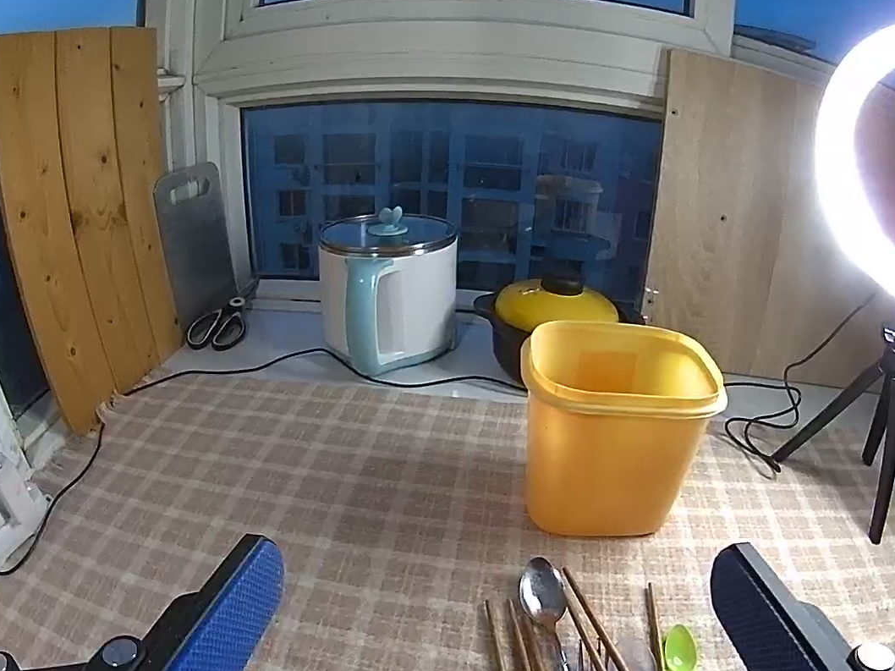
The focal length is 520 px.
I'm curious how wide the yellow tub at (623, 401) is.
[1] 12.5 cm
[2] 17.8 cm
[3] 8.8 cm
[1] 12.5 cm
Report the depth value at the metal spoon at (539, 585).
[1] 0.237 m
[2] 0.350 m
[2] 0.350 m
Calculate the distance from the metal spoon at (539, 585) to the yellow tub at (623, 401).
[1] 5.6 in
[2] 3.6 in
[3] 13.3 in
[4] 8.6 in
[1] 5.6 in
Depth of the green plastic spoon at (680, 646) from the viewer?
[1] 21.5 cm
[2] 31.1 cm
[2] 31.1 cm
